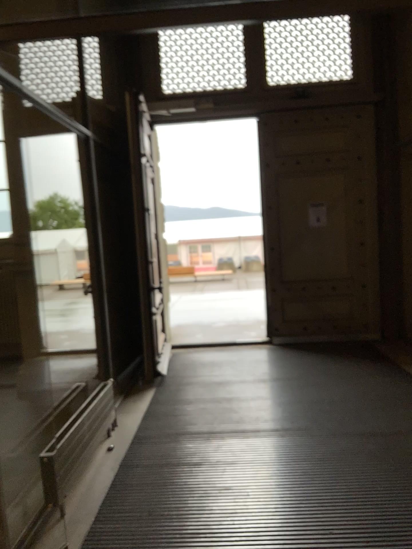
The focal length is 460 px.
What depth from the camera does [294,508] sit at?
95.9 inches

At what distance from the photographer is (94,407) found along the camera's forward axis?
3078 millimetres

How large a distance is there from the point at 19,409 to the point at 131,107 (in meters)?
2.93

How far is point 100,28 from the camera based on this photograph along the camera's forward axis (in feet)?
6.01

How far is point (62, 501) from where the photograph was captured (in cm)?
252

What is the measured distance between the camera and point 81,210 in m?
4.62

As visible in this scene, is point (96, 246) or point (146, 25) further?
point (96, 246)

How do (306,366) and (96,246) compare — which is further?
(306,366)

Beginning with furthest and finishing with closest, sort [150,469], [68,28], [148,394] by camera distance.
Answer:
[148,394] > [150,469] > [68,28]

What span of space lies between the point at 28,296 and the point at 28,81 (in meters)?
2.04

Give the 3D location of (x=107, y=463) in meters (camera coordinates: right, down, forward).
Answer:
(-0.66, 1.25, 3.05)

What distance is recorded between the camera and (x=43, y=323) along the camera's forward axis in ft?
15.1

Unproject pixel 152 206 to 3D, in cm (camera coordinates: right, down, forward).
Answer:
(-54, -66, 455)

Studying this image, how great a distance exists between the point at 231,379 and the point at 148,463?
165 centimetres

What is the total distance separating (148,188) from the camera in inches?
177

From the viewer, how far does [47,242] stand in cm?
453

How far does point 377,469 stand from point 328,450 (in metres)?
0.35

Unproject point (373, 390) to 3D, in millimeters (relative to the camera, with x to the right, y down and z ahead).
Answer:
(1457, 1028, 4055)

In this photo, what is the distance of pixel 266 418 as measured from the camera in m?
3.58

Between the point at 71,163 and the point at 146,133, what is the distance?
2.65ft

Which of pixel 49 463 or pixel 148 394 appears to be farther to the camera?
pixel 148 394

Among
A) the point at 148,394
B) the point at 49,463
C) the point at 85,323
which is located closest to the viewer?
the point at 49,463

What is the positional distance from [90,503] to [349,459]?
159 cm
